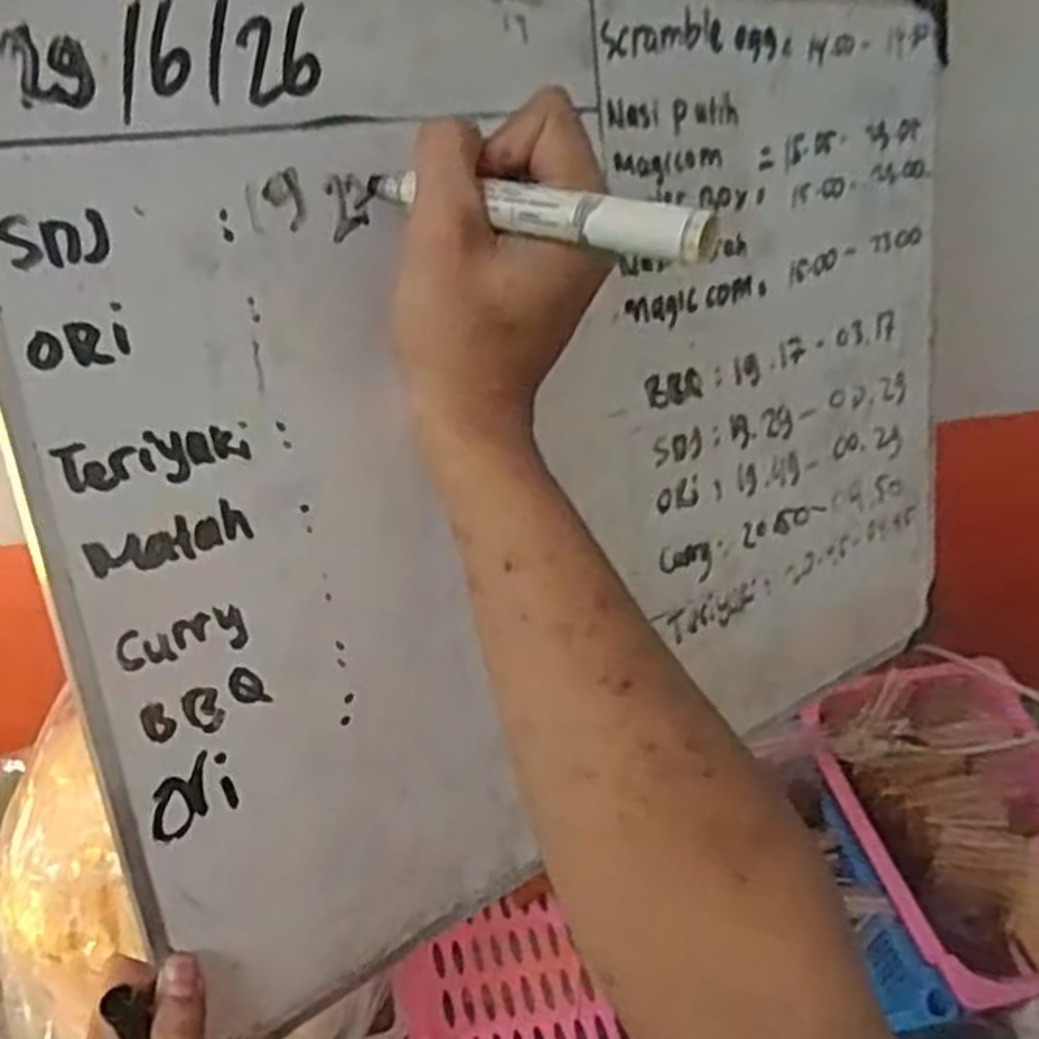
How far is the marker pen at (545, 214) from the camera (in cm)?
33.2
